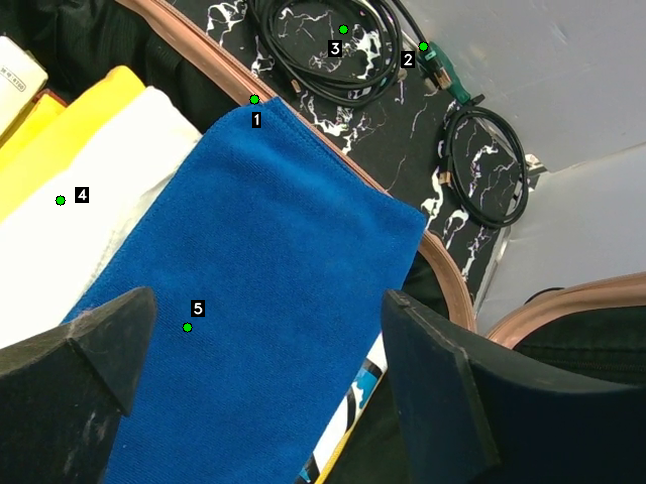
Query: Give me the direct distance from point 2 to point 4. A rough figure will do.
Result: The vector from point 2 to point 4 has a length of 44 cm.
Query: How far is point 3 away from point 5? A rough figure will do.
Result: Going straight from point 3 to point 5 covers 37 cm.
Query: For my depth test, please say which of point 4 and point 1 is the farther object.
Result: Of point 4 and point 1, the one farther from the camera is point 1.
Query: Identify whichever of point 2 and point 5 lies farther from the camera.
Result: In terms of distance to the camera, between point 2 and point 5 the larger belongs to point 2.
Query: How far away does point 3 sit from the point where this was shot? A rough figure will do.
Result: The camera sees point 3 at a depth of 46 cm.
